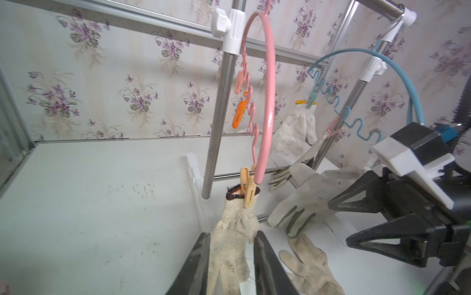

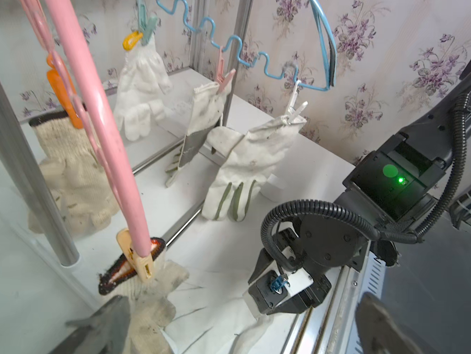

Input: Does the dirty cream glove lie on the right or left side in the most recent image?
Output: Left.
